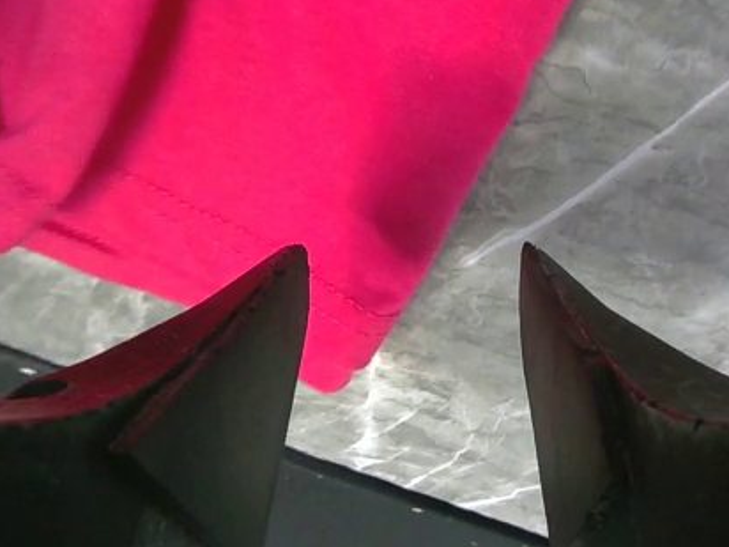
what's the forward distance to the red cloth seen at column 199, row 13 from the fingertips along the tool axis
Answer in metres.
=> roughly 0.043 m
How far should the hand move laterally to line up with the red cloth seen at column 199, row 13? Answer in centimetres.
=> 4.7 cm left
